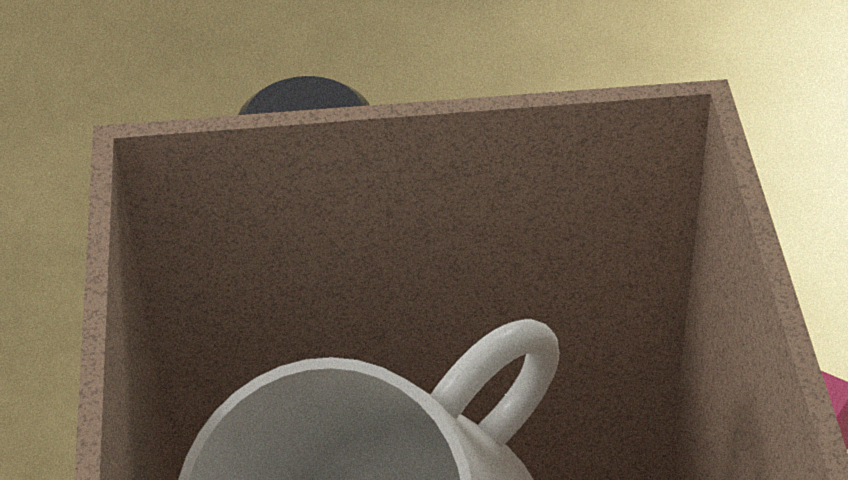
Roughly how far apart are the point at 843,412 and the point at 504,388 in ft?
0.455

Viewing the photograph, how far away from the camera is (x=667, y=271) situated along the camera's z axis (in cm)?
65.1

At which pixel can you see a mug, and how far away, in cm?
(377,419), 60.6 cm

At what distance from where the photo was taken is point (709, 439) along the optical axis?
0.644 metres

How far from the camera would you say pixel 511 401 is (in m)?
0.584

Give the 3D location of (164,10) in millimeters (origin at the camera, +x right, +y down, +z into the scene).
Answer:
(-136, -120, 994)

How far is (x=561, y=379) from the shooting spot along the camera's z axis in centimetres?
68.6

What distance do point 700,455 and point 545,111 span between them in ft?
0.477

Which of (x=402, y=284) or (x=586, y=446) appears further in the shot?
(x=586, y=446)

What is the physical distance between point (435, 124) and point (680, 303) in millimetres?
124

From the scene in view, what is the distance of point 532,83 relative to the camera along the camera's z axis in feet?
3.102

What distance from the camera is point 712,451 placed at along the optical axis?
2.100 ft

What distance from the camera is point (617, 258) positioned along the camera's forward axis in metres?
0.645

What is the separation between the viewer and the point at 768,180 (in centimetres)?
89.1

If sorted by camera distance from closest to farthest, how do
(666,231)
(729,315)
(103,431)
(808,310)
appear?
(103,431) < (729,315) < (666,231) < (808,310)

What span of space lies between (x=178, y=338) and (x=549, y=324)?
129mm

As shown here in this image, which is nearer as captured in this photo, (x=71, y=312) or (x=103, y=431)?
(x=103, y=431)

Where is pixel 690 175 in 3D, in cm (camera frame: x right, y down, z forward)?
(8.7, -2.1, 62.1)
